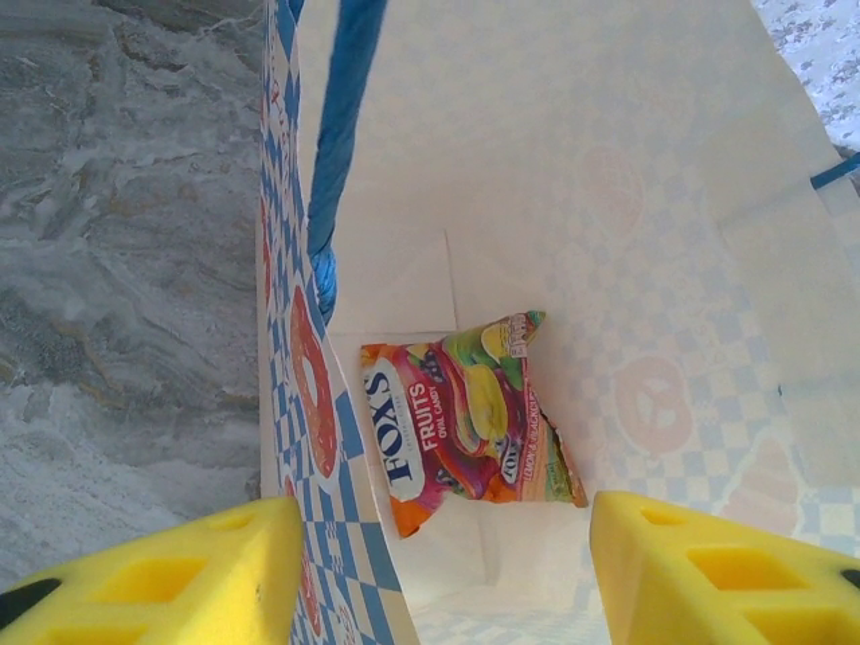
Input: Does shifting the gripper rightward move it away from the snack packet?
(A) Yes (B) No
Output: (B) No
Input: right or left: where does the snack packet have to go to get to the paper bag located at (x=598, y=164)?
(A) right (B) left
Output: (A) right
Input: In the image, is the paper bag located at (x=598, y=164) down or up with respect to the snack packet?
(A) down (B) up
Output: (B) up
